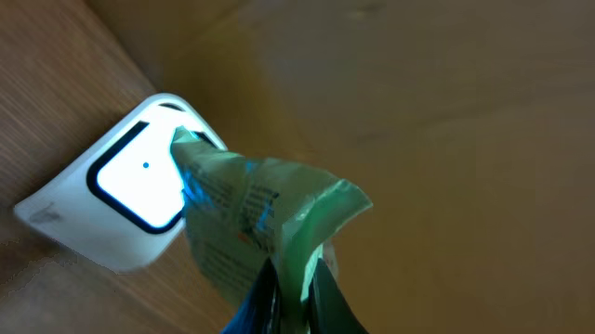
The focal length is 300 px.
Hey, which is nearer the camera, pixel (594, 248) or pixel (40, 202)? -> pixel (40, 202)
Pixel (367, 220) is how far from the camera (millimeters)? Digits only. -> 354
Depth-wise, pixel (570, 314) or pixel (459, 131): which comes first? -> pixel (459, 131)
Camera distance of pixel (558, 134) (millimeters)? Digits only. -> 218
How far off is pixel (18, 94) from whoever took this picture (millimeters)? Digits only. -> 235
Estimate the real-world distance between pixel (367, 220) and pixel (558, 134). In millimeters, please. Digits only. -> 194
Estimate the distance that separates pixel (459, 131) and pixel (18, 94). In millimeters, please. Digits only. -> 355
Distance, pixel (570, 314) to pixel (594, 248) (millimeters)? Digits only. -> 117
